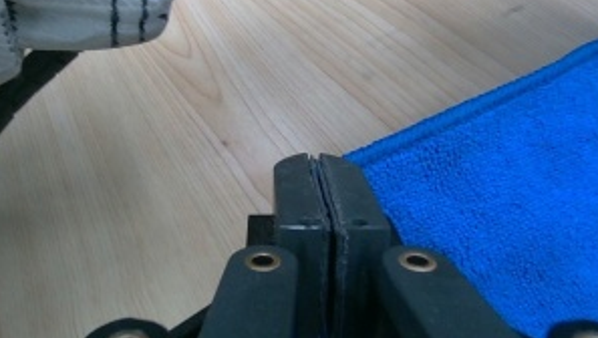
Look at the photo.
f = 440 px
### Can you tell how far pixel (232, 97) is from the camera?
About 218 mm.

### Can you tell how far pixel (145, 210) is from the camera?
About 180 mm.

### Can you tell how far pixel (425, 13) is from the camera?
About 253 mm.

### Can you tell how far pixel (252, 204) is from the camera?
About 180 mm.

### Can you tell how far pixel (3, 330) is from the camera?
About 151 mm.

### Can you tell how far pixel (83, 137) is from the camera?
About 205 mm.

